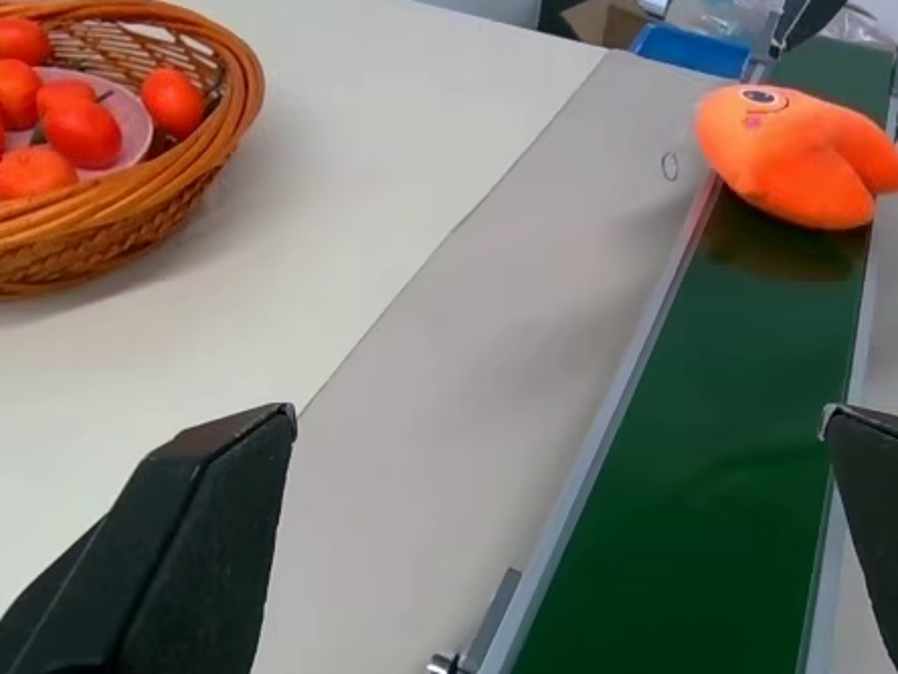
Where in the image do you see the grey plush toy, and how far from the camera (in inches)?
not visible
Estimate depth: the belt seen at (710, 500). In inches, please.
10.1 inches
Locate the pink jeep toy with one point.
pink jeep toy not visible
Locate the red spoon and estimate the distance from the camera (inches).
no red spoon in view
